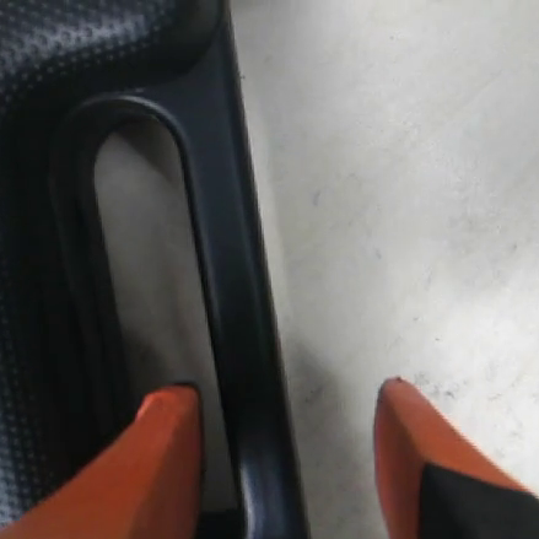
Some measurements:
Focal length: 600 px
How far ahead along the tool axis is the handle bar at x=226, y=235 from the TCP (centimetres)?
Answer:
About 1.0 centimetres.
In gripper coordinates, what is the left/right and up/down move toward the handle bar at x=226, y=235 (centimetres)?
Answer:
1.3 centimetres to the left and 3.7 centimetres up.
